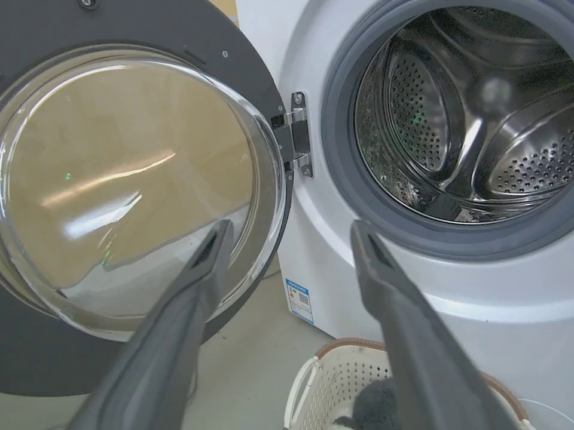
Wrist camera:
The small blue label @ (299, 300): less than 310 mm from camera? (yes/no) No.
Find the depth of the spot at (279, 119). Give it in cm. It's about 44.5 cm away.
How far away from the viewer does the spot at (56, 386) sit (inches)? That's 13.6 in.
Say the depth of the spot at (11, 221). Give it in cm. The spot at (11, 221) sits about 29.4 cm away.
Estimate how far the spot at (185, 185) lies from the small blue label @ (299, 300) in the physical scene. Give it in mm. That's roughly 418 mm.
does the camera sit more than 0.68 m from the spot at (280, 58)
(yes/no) No.
